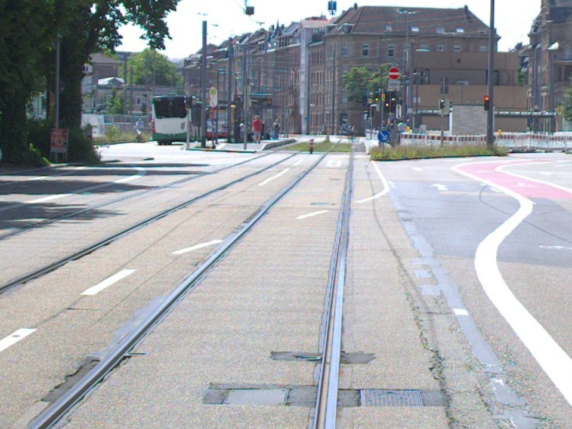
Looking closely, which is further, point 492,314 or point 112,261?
point 112,261

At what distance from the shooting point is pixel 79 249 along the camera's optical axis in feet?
81.4

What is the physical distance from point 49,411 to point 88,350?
3012 mm

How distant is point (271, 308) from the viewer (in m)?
17.3

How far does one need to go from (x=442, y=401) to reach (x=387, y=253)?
12.3 m

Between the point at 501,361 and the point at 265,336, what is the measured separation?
2.04m

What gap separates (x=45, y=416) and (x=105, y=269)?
10.3 meters

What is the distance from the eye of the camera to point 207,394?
12.0 metres

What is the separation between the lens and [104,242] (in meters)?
25.9

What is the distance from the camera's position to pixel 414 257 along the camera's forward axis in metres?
23.8

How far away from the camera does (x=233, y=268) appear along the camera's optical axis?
2168 cm

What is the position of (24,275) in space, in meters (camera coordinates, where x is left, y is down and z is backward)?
(2.60, 0.60, -20.54)

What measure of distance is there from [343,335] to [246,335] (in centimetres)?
79

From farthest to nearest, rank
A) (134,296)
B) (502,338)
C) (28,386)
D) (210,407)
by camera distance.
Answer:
(134,296) > (502,338) > (28,386) > (210,407)

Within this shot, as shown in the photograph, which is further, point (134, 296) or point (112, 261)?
point (112, 261)

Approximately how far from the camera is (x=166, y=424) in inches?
423

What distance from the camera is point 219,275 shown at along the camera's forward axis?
21250 millimetres

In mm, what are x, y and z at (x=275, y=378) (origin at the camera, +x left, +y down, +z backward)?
(63, 1002, -12623)

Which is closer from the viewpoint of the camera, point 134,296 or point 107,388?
point 107,388

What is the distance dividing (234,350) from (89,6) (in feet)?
219

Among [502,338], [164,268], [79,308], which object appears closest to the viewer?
[502,338]

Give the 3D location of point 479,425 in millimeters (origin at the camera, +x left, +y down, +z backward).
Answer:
(-1034, 1115, -10894)

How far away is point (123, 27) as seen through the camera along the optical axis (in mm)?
80208
